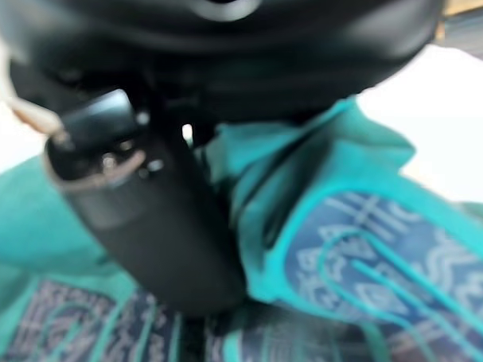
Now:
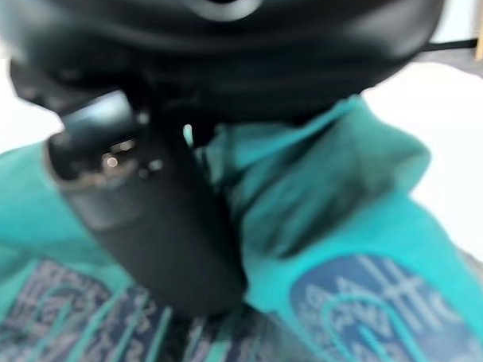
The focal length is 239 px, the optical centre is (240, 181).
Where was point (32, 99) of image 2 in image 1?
on the gripper
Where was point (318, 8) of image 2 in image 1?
on the gripper
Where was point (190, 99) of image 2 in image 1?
on the gripper
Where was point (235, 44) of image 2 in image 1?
on the gripper
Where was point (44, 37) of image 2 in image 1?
on the gripper
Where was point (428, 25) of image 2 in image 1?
on the gripper
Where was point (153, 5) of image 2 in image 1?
on the gripper
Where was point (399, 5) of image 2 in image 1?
on the gripper
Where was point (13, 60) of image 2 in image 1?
on the gripper
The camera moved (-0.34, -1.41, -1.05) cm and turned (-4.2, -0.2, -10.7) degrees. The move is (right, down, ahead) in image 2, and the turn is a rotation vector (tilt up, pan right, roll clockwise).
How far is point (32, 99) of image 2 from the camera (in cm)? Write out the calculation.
Match in image 1: it moves with the camera, so can't triangulate
Depth ≈ 6.2 cm
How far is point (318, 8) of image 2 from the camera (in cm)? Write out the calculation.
Match in image 1: it moves with the camera, so can't triangulate
Depth ≈ 4.9 cm
